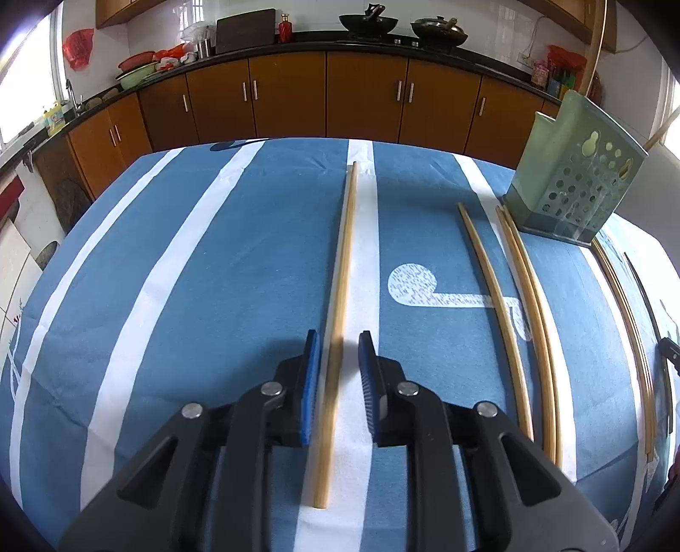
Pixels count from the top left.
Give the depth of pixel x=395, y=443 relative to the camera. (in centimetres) 6.2 cm
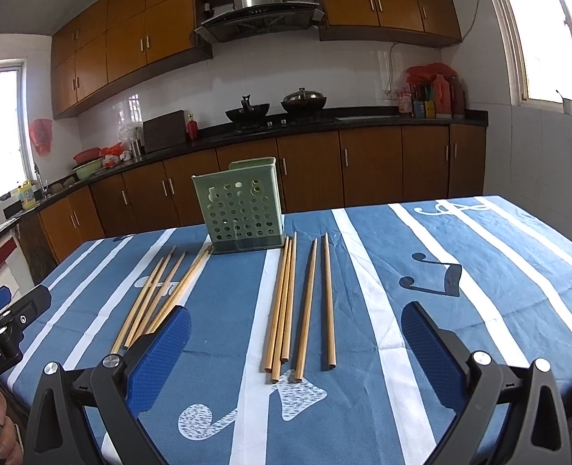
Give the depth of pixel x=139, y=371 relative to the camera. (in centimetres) 6.6 cm
